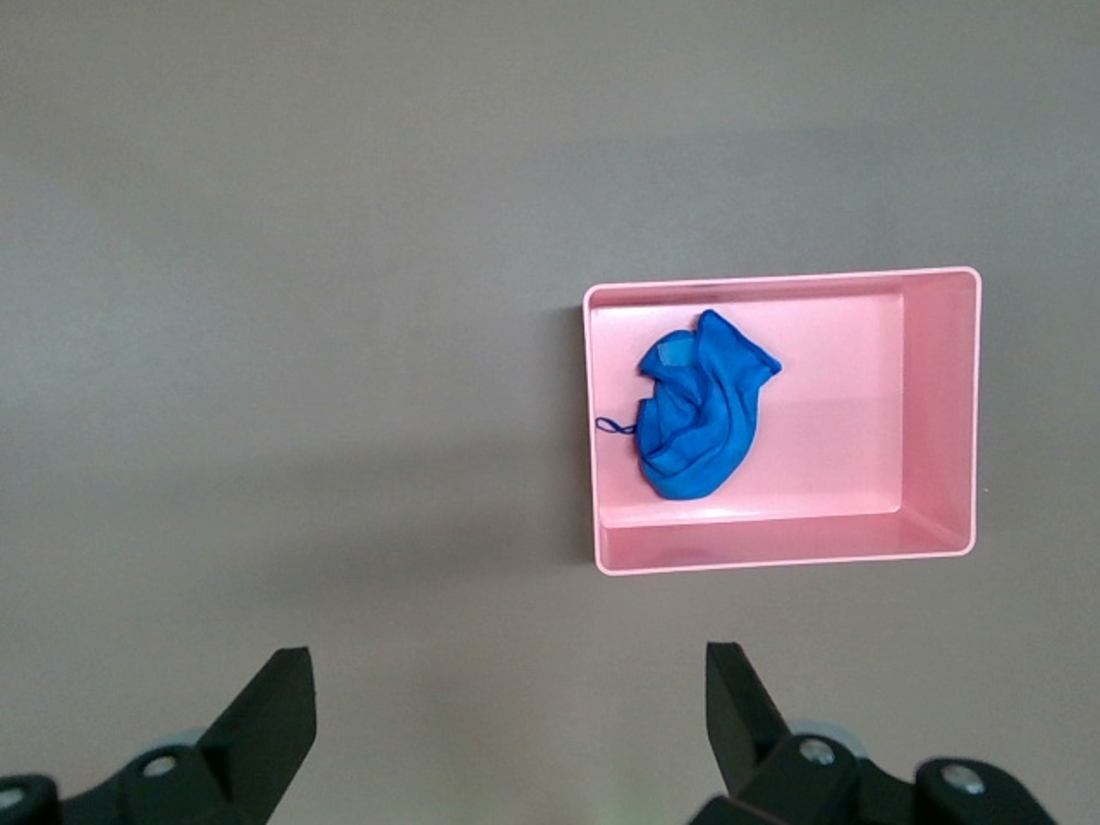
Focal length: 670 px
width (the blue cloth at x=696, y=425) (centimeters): 12.9
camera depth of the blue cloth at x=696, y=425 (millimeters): 617
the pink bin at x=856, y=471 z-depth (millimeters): 649
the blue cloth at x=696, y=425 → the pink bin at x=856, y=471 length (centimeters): 17.4
